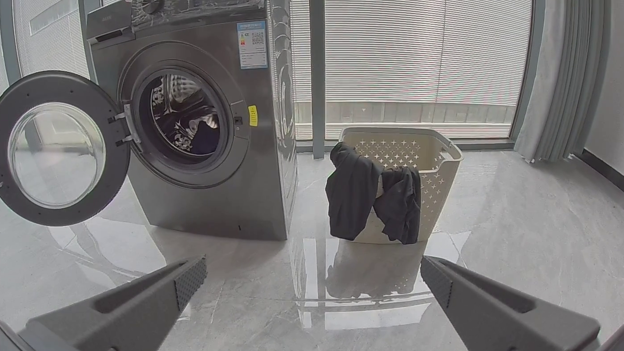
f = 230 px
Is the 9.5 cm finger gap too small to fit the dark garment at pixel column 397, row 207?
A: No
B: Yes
B
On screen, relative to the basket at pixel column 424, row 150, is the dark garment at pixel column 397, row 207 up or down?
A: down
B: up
A
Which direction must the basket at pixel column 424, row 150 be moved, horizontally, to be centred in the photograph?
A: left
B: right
A
